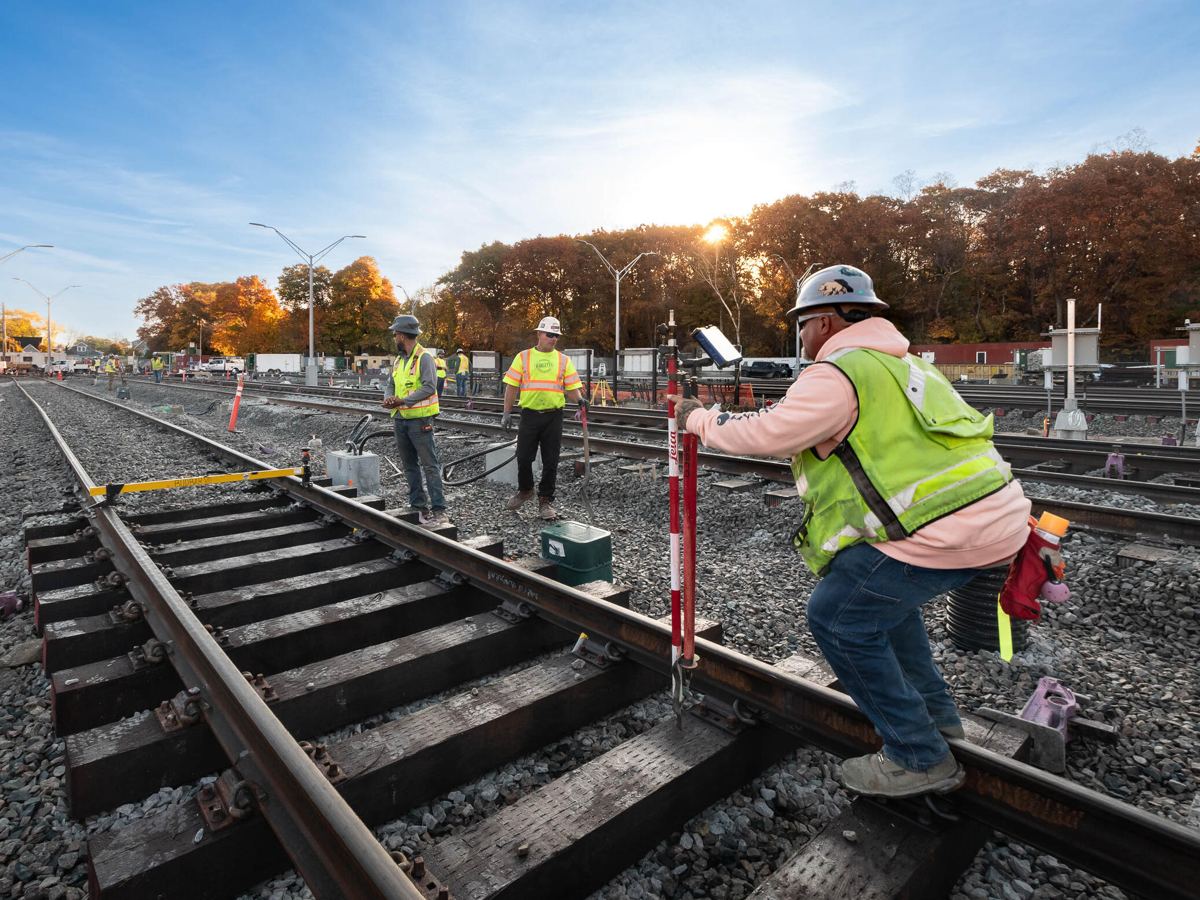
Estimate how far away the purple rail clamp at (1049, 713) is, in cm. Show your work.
Endpoints: (1020, 714), (1068, 739)
Physical span: about 22.1 cm
Span in the image = sqrt((1068 - 1020)^2 + (739 - 714)^2) = 54 px
Focal length: about 740 px
Distance = focal length * physical span / span in the image = 740 * 22.1 / 54 = 302.9 cm
